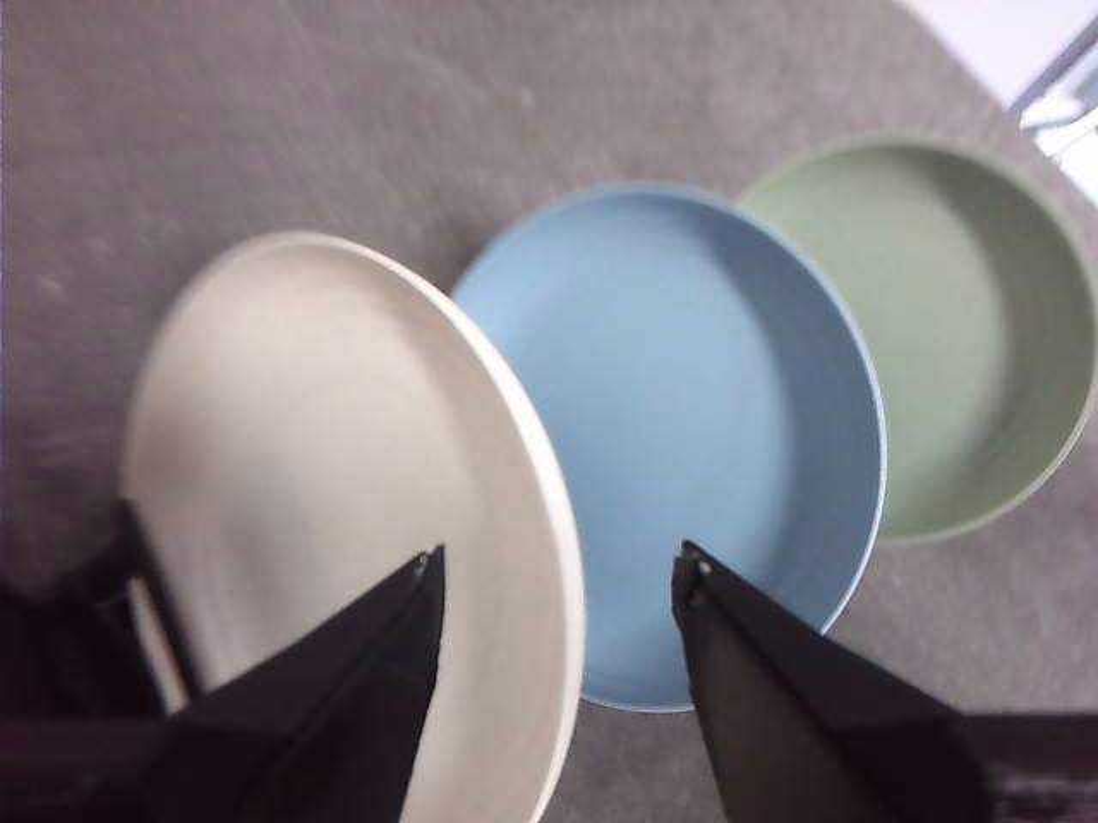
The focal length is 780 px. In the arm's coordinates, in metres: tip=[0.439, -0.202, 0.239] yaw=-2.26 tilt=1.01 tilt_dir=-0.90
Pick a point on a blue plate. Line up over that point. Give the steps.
Blue plate: pixel (695, 372)
Going straight down, the gripper lands at: (381, 796)
Error right in the image: about 0.087 m
Error up in the image: about 0.135 m
Image right, in the arm's axes = (cos(yaw), sin(yaw)) = (cos(-2.26), sin(-2.26)) = (-0.636, -0.772)
Image up, in the arm's axes = (-sin(yaw), cos(yaw)) = (0.772, -0.636)
Move = error right * image right + error up * image up = 0.087 * (-0.636, -0.772) + 0.135 * (0.772, -0.636) = (0.049, -0.153) m
Goal = tip + move = (0.439, -0.202) + (0.049, -0.153) = (0.488, -0.355) m
Length of the move = sqrt(0.049^2 + (-0.153)^2) = 0.161 m
Lined up before moving (within 0.02 m)? 0.161 >= 0.02, so no
